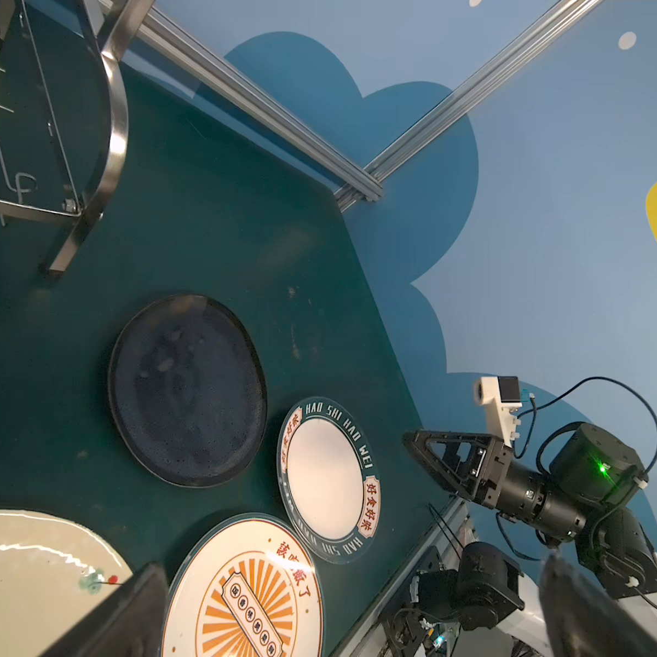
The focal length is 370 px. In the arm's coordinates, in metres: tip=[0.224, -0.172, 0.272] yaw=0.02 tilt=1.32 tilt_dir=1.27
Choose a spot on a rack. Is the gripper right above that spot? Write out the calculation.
Rack: pixel (107, 35)
Going straight down, the gripper lands at: (20, 645)
Offset right in the image ≈ -0.135 m (as if seen from straight overhead; perspective puts the point's pixel right of the landing spot)
Offset up in the image ≈ 0.279 m
Image right, in the arm's axes = (cos(yaw), sin(yaw)) = (cos(0.02), sin(0.02)) = (1.000, 0.020)
Image up, in the arm's axes = (-sin(yaw), cos(yaw)) = (-0.020, 1.000)
Move = offset right * image right + offset up * image up = -0.135 * (1.000, 0.020) + 0.279 * (-0.020, 1.000) = (-0.141, 0.276) m
Goal = tip + move = (0.224, -0.172) + (-0.141, 0.276) = (0.083, 0.104) m
Length of the move = sqrt((-0.141)^2 + 0.276^2) = 0.310 m
Lined up (within 0.02 m)? 0.310 >= 0.02, so no
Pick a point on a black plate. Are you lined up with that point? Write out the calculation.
Black plate: pixel (187, 384)
Going straight down, the gripper lands at: (20, 645)
Offset right in the image ≈ 0.043 m
Offset up in the image ≈ 0.198 m
Image right, in the arm's axes = (cos(yaw), sin(yaw)) = (cos(0.02), sin(0.02)) = (1.000, 0.020)
Image up, in the arm's axes = (-sin(yaw), cos(yaw)) = (-0.020, 1.000)
Move = offset right * image right + offset up * image up = 0.043 * (1.000, 0.020) + 0.198 * (-0.020, 1.000) = (0.039, 0.199) m
Goal = tip + move = (0.224, -0.172) + (0.039, 0.199) = (0.263, 0.027) m
Length of the move = sqrt(0.039^2 + 0.199^2) = 0.203 m
Lined up (within 0.02 m)? 0.203 >= 0.02, so no
